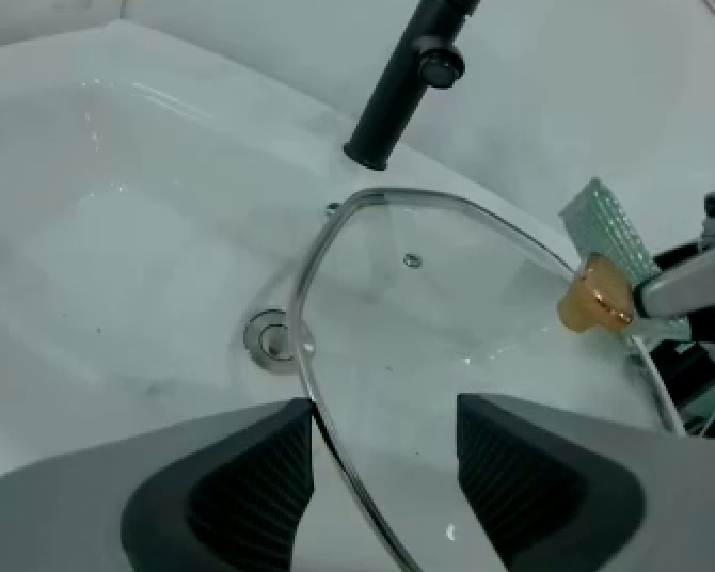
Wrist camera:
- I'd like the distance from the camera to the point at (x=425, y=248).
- approximately 29.2 cm
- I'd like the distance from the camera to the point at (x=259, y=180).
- approximately 26.3 cm
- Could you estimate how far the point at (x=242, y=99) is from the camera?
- approximately 26.9 cm
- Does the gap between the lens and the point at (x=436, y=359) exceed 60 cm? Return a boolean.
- false
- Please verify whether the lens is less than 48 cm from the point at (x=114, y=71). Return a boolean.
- true
